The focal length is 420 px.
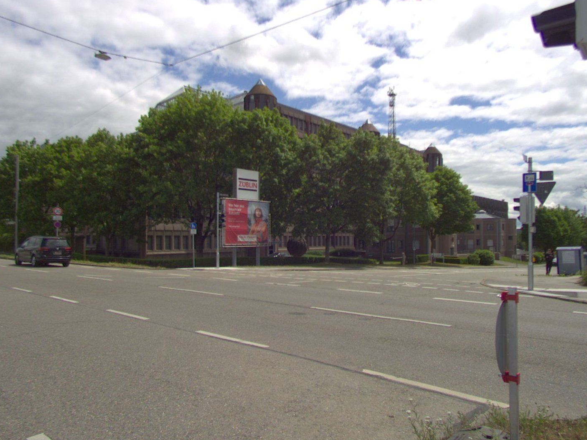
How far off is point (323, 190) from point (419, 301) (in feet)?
70.7

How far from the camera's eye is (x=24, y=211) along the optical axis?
38953 millimetres

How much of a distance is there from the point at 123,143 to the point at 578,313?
121 feet

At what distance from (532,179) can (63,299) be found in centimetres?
1438

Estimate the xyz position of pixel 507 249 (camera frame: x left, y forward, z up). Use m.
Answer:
(-39.03, 76.89, -5.25)

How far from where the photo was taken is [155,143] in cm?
3473

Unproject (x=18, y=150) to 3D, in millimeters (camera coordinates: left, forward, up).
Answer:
(30854, 46290, 7646)

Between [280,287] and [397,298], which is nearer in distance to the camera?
[397,298]

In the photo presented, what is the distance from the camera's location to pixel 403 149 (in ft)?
136

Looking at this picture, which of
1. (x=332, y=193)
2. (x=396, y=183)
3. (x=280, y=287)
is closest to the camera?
(x=280, y=287)

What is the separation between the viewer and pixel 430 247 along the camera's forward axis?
177 feet

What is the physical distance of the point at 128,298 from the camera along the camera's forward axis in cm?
1050

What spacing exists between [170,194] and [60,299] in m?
22.2

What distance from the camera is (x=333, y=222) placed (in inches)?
1197

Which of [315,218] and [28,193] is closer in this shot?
[315,218]

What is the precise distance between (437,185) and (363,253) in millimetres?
31822

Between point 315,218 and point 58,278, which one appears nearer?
point 58,278

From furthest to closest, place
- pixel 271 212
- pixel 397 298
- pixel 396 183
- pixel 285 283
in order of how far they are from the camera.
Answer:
pixel 396 183 → pixel 271 212 → pixel 285 283 → pixel 397 298

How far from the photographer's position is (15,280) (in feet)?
49.7

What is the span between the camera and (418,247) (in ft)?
179

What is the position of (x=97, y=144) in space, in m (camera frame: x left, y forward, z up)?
(17.75, 37.44, 6.66)

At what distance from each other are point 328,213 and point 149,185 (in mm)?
14354

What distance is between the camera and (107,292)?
11580 millimetres
